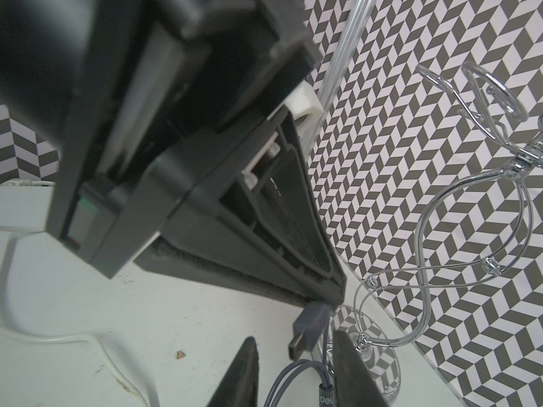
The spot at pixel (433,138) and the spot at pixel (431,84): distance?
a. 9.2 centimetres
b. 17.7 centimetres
a.
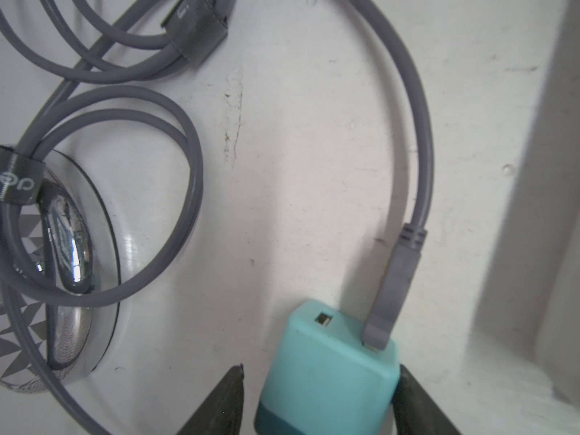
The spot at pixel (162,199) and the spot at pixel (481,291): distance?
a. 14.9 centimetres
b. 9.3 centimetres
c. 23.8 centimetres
a.
